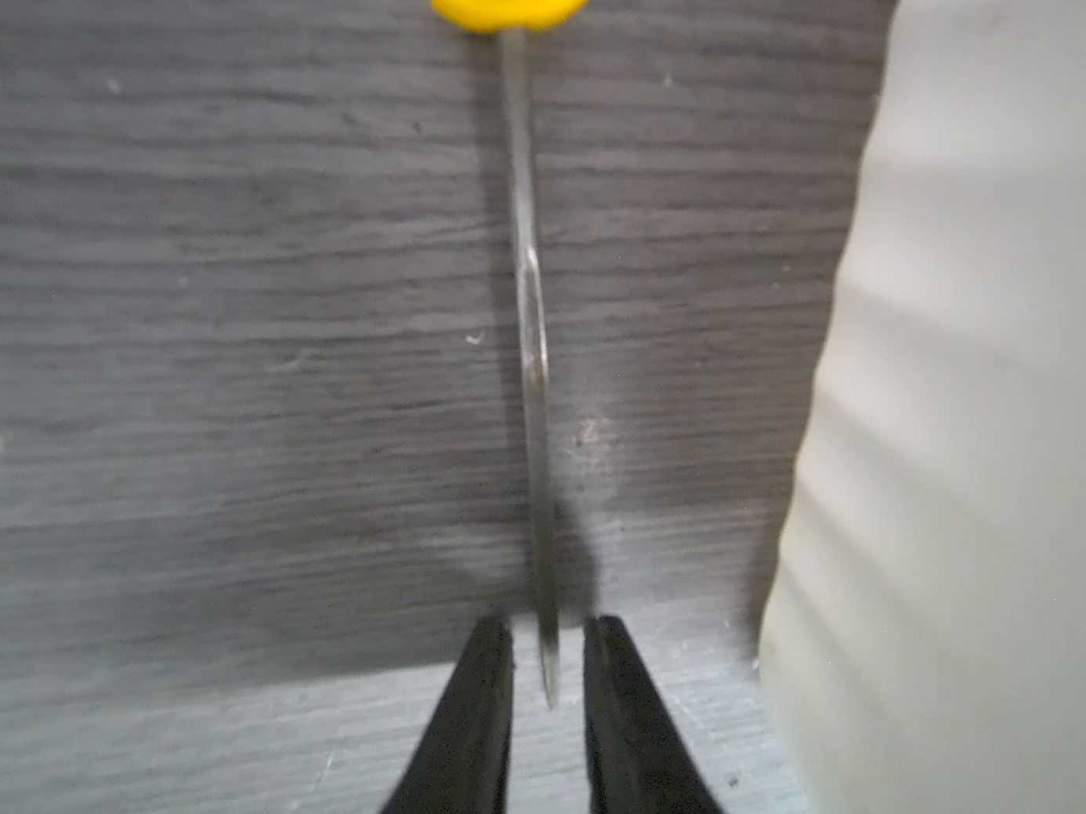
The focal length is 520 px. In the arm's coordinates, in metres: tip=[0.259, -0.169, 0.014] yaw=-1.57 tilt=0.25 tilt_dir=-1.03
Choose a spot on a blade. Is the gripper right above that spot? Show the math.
Blade: at (512, 37)
Where the gripper would land: (539, 644)
Offset right in the image ≈ -0.003 m
Offset up in the image ≈ 0.092 m
Image right, in the arm's axes = (cos(yaw), sin(yaw)) = (cos(-1.57), sin(-1.57)) = (0.001, -1.000)
Image up, in the arm's axes = (-sin(yaw), cos(yaw)) = (1.000, 0.001)
Move = offset right · image right + offset up · image up = -0.003 · (0.001, -1.000) + 0.092 · (1.000, 0.001) = (0.092, 0.003) m
New position = tip + move = (0.259, -0.169) + (0.092, 0.003) = (0.351, -0.166) m
Distance to move = √(0.092² + 0.003²) = 0.092 m
Lined up (within 0.02 m)? 0.092 ≥ 0.02, so no
